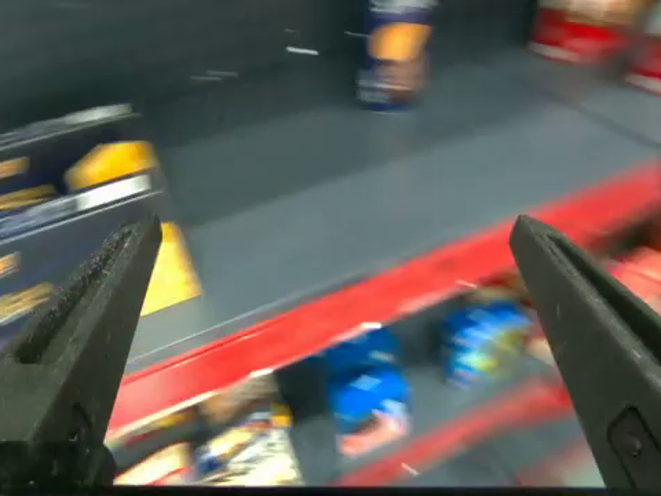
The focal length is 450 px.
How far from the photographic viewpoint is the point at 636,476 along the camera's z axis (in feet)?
0.26

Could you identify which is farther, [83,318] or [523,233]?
[523,233]

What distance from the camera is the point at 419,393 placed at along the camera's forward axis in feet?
2.24

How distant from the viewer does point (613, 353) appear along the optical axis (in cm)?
8.6

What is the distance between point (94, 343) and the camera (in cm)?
7.9

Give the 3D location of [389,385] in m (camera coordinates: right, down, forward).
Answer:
(0.074, 0.175, 0.578)

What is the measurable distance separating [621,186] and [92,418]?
0.48 meters

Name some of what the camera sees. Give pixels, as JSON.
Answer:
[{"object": "shelf", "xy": [412, 179]}]

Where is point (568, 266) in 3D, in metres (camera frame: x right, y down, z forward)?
(0.053, 0.004, 0.104)

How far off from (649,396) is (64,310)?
0.10 m

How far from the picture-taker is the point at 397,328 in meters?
0.74

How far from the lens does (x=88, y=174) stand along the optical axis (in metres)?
0.40

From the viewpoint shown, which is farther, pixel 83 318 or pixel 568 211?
pixel 568 211

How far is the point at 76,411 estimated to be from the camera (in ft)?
0.24

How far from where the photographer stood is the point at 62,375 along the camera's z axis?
0.07m

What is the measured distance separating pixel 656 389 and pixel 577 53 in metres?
0.61

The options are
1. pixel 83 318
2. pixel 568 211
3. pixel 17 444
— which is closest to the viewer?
pixel 17 444

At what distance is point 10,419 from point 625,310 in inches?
4.31
